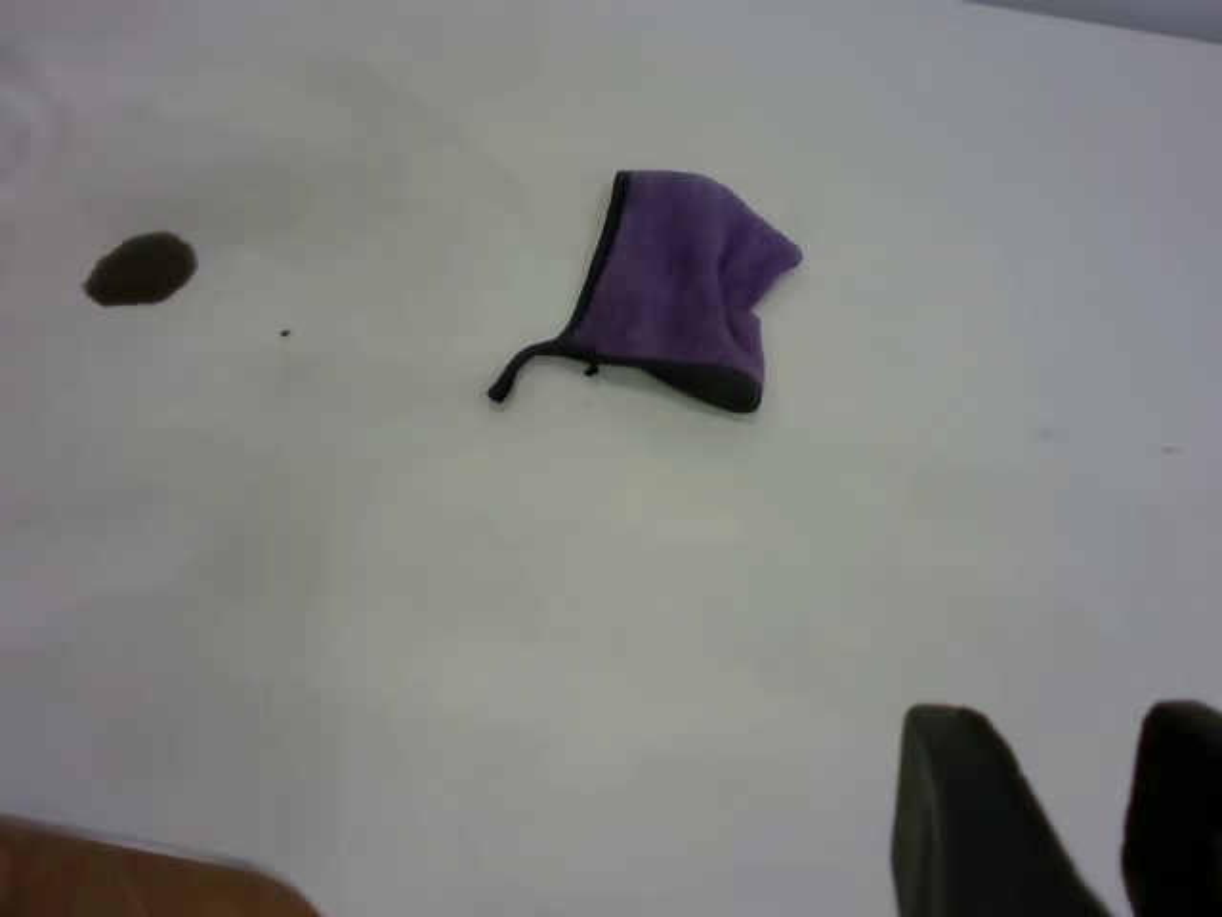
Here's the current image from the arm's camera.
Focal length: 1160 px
To have a horizontal scan of the image reach the rag at (686, 285) before the stain at (138, 270), should it begin at the right or left edge?
Right
If someone at the camera is told to take the rightmost of the two, which do they pick, the stain at (138, 270) or the rag at (686, 285)?
The rag
